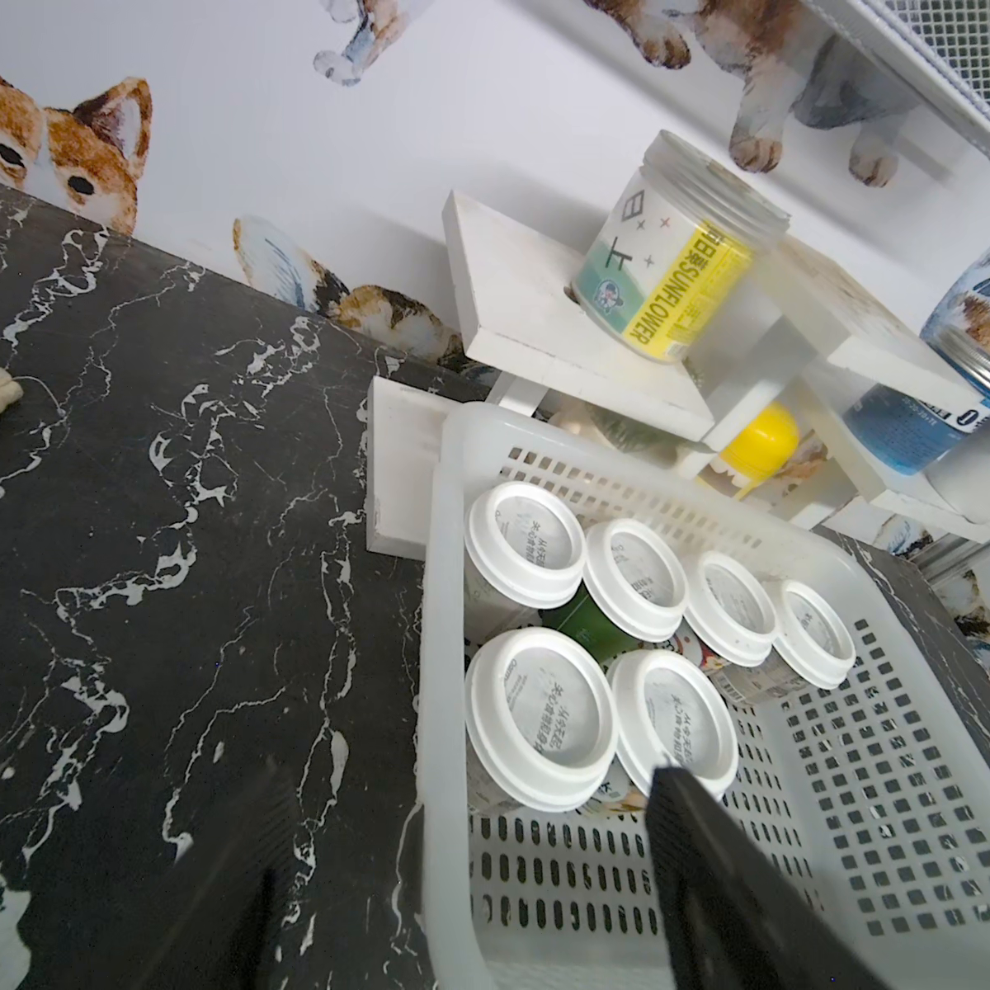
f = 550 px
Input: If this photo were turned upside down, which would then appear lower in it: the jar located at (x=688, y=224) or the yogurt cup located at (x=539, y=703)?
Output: the jar
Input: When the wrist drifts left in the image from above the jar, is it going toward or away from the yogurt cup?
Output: toward
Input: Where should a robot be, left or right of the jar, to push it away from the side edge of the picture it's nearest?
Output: right
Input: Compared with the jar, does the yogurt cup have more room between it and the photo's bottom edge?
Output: no
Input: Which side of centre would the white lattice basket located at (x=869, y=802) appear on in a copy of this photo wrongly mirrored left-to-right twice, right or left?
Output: right
